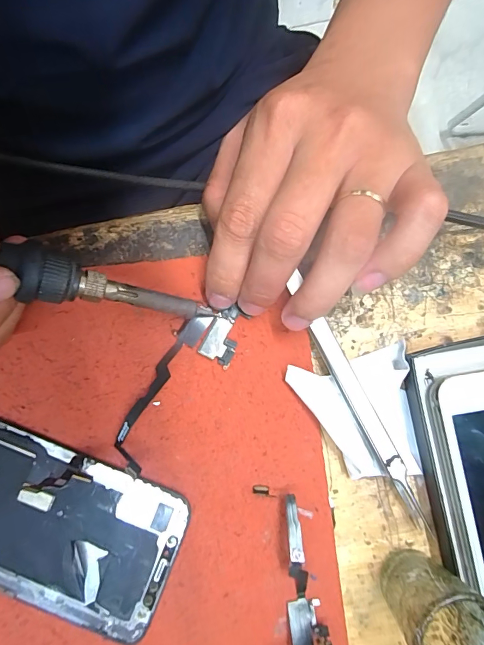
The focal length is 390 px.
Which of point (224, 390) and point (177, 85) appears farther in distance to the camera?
point (177, 85)

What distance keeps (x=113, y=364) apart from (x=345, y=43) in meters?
0.203

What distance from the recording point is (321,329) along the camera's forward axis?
191mm

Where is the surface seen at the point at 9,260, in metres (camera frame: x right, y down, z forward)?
(-0.082, -0.022, 0.137)

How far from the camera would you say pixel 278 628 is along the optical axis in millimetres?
175

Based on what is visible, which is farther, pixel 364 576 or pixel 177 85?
pixel 177 85

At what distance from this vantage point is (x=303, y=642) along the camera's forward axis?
0.167 metres

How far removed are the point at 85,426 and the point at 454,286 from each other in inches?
7.89

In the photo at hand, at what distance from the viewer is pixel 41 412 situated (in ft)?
0.623

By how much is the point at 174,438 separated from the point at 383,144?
16.0 cm

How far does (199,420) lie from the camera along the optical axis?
19.0 cm

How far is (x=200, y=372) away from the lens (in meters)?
0.194

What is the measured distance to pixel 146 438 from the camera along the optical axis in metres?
0.189

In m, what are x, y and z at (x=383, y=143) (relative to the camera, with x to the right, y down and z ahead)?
(0.057, -0.072, 0.157)

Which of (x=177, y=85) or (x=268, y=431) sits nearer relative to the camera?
(x=268, y=431)

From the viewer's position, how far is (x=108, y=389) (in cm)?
19.2

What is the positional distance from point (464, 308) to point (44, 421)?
219 mm

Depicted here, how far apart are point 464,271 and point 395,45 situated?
122mm

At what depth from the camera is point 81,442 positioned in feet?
0.616

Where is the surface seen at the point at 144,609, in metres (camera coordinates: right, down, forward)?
(-0.044, 0.129, 0.175)

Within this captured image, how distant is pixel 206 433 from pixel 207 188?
0.392ft
